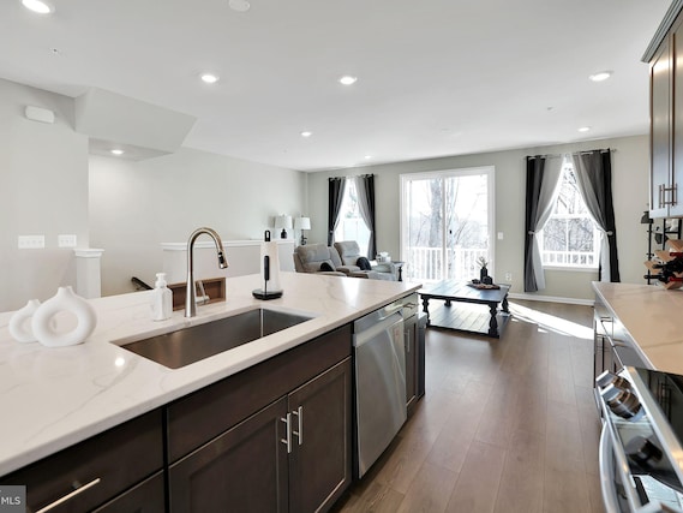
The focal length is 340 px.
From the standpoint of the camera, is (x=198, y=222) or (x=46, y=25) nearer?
(x=46, y=25)

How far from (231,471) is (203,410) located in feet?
0.77

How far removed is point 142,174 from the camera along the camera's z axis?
5.14m

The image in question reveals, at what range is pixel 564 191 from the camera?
594 cm

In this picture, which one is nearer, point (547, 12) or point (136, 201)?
point (547, 12)

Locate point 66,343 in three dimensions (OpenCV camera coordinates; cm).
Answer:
(-89, 28, 105)

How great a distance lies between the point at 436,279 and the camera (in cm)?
704

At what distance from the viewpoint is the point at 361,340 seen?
5.41ft

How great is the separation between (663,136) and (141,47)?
361cm

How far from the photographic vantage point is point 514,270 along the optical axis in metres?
6.27

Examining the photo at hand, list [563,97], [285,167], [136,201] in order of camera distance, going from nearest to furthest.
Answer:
[563,97]
[136,201]
[285,167]

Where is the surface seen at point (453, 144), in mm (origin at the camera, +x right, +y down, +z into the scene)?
(1840, -1859, 5737)

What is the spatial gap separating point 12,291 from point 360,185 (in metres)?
6.05

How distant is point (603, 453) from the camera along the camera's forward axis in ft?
3.16

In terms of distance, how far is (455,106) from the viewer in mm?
3977

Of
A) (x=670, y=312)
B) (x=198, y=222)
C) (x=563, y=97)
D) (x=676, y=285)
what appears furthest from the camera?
(x=198, y=222)

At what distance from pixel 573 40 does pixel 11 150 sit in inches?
199

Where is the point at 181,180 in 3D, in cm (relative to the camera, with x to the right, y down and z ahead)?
(-275, -130, 569)

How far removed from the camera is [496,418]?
2370 millimetres

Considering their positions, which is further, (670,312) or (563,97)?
(563,97)

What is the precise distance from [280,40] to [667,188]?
267cm

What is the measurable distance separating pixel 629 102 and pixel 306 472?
5.01 metres

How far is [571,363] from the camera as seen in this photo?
10.8 ft
